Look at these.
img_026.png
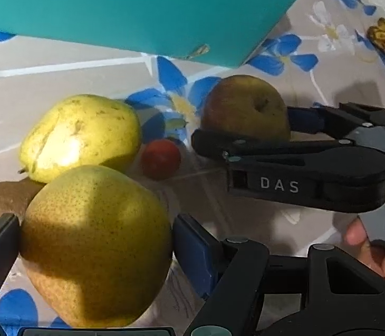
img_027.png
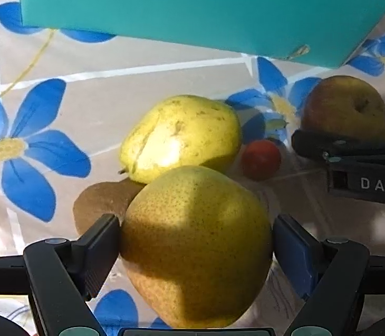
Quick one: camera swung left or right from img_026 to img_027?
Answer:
Left
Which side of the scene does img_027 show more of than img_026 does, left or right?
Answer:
Left
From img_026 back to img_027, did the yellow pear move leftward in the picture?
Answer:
No
